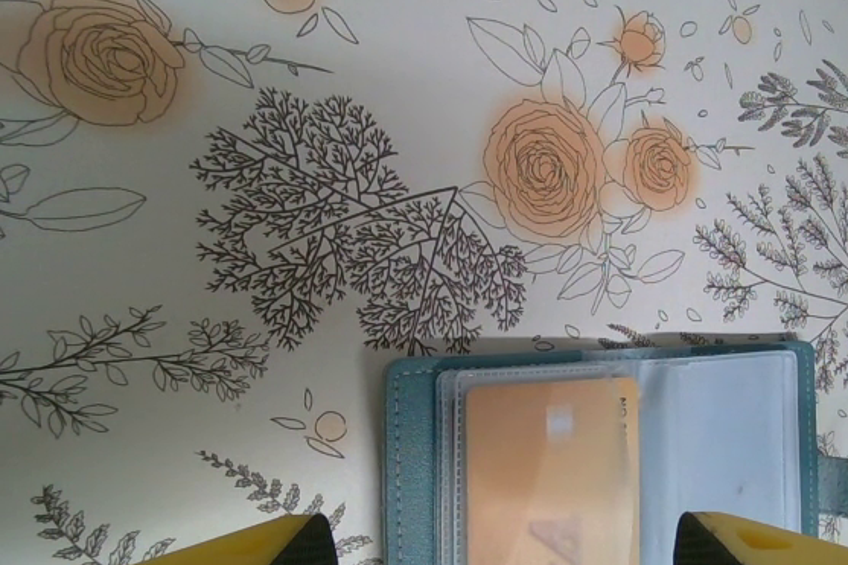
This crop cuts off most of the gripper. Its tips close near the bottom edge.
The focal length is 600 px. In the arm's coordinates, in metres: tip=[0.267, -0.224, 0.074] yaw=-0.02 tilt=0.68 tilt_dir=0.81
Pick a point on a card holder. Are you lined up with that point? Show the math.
Card holder: at (408, 523)
Going straight down, the gripper lands at: (395, 476)
Gap right in the picture ≈ 0.003 m
Gap up in the picture ≈ -0.012 m
Picture right, in the arm's axes = (cos(yaw), sin(yaw)) = (cos(-0.02), sin(-0.02)) = (1.000, -0.020)
Picture up, in the arm's axes = (-sin(yaw), cos(yaw)) = (0.020, 1.000)
Move = gap right × picture right + gap up × picture up = 0.003 × (1.000, -0.020) + (-0.012) × (0.020, 1.000) = (0.003, -0.012) m
Goal = tip + move = (0.267, -0.224) + (0.003, -0.012) = (0.270, -0.236) m
Distance to move = √(0.003² + (-0.012)²) = 0.012 m
Lined up (within 0.02 m)? 0.012 < 0.02, so yes
